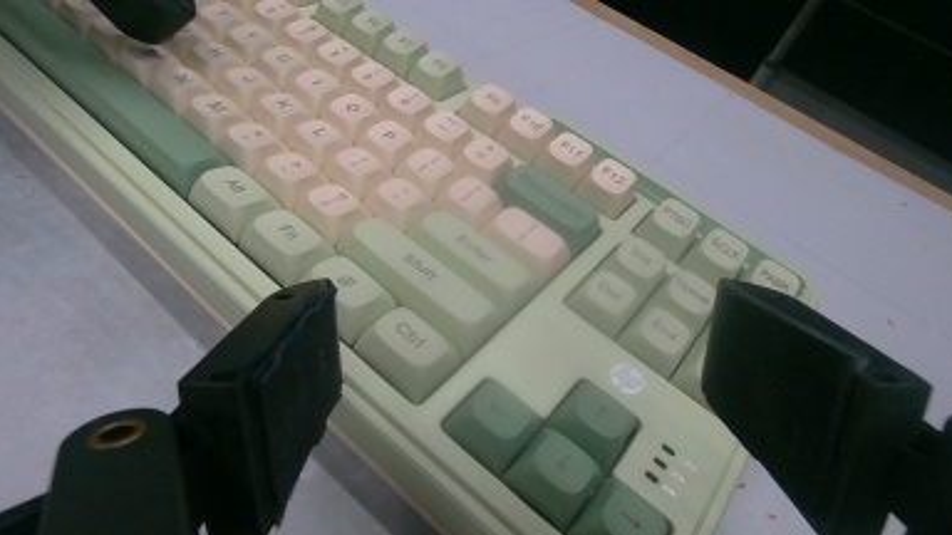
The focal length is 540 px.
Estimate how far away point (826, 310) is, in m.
0.244
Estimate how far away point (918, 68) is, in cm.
128.3
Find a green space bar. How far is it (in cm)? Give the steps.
Pixel: (162, 139)
Edge pixels: (81, 105), (114, 68)
Size in the image = sqrt((114 - 81)**2 + (105 - 68)**2) = 50 px
Physical size ~ 1.6 cm
Depth = focal length * physical size / size in the image = 540 * 1.6 / 50 = 17.3 cm
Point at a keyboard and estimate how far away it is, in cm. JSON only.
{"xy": [288, 142], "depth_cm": 18.0}
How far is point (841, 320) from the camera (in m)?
0.242
